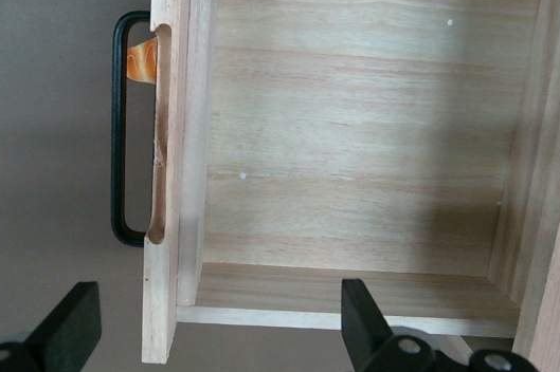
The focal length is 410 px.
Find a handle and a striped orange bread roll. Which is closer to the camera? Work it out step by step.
Handle: pixel (133, 238), depth: about 30.0 cm
Striped orange bread roll: pixel (141, 66), depth: about 50.6 cm
Depths: 30.0 < 50.6
Answer: handle
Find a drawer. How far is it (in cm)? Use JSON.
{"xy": [371, 79], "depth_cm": 33.5}
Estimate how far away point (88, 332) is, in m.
0.137
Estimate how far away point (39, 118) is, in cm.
54.8
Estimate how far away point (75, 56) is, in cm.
53.4
